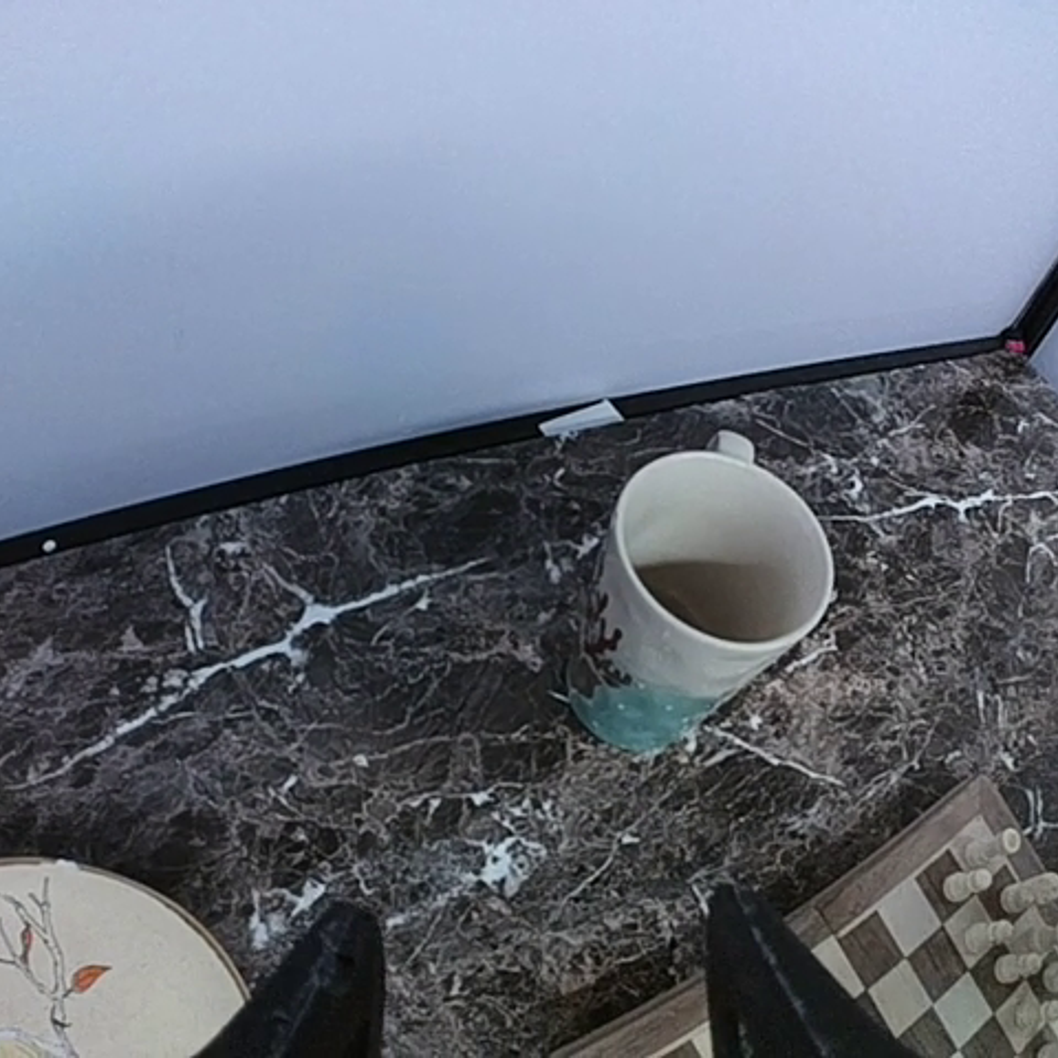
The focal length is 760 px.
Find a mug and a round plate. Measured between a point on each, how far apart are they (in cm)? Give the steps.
Mug: pixel (715, 574), depth ≈ 35.1 cm
Round plate: pixel (29, 957), depth ≈ 25.4 cm
Difference across the image ≈ 36.0 cm
Depth difference = 35.1 − 25.4 = 9.7 cm
Total distance = √(difference across the image² + depth difference²) = √(36.0² + 9.7²) = 37.3 cm
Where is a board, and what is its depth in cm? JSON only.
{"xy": [887, 935], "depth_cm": 30.6}
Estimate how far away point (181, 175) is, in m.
0.292
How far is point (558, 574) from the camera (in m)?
0.434
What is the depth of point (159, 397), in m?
0.385
